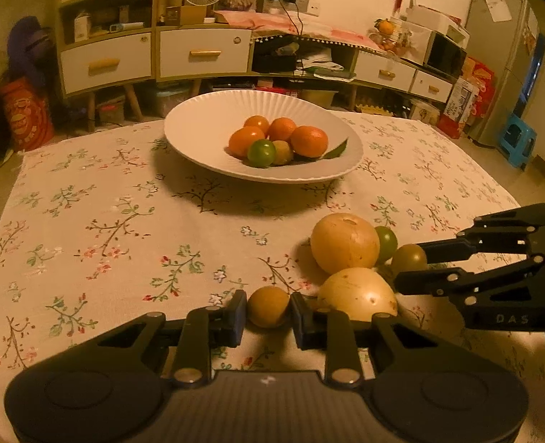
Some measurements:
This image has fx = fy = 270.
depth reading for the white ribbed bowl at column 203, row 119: 11.3 in
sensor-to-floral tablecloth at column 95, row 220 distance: 7.5 in
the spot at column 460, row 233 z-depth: 6.9 in
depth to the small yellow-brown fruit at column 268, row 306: 5.6 in
